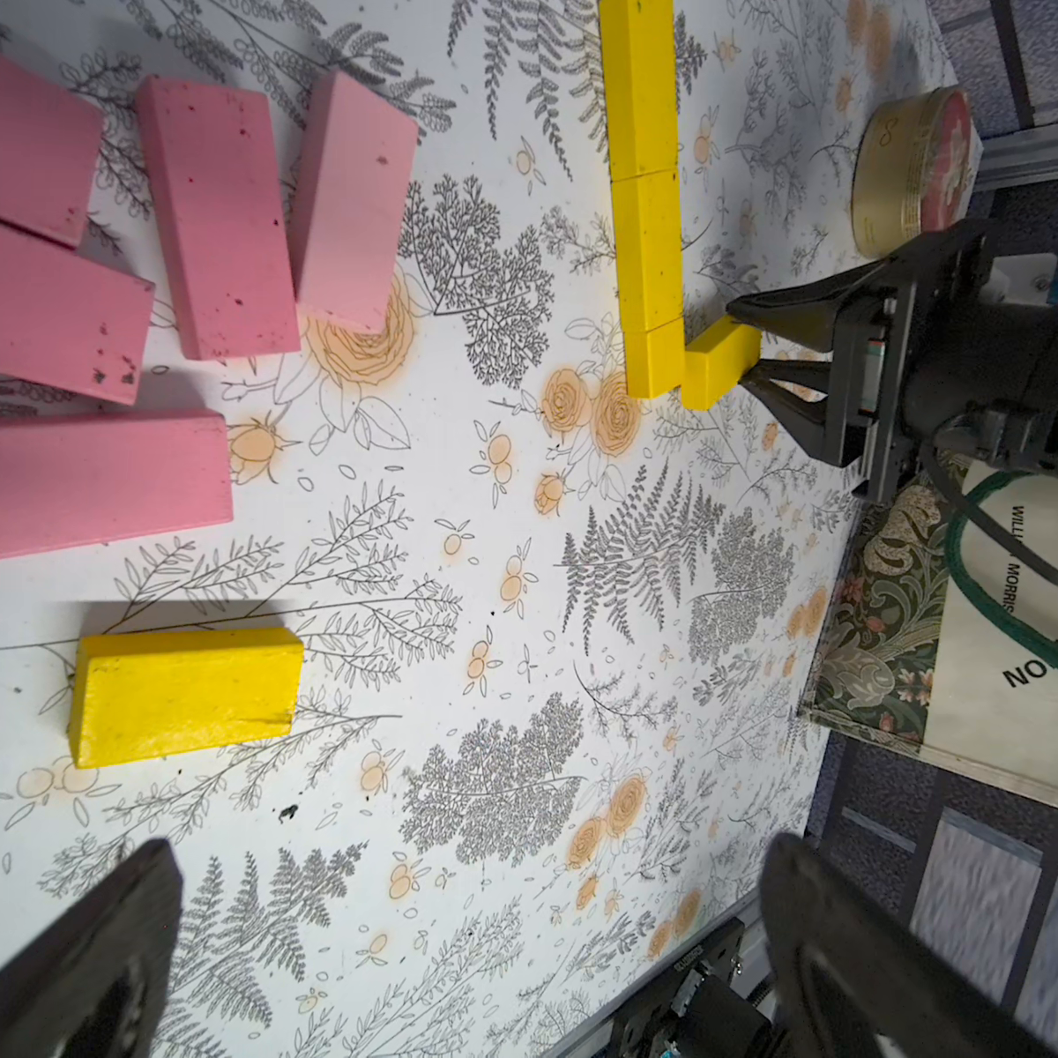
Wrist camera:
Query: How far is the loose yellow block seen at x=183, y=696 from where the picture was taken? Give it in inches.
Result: 6.7 in.
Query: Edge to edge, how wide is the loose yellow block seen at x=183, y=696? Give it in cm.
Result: 3.3 cm.
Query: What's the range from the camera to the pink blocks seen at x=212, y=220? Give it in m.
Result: 0.149 m.
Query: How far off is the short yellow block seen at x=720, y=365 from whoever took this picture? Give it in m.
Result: 0.313 m.
